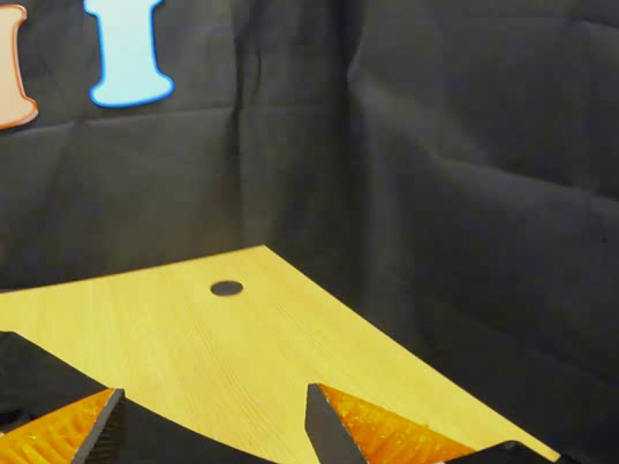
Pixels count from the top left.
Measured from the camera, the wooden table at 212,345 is 42.6 cm away.
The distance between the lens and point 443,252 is 78.9 cm.
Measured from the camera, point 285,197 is 82.6 cm away.
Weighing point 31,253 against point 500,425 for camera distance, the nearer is point 500,425.
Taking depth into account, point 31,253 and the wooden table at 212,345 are 49.4 cm apart.
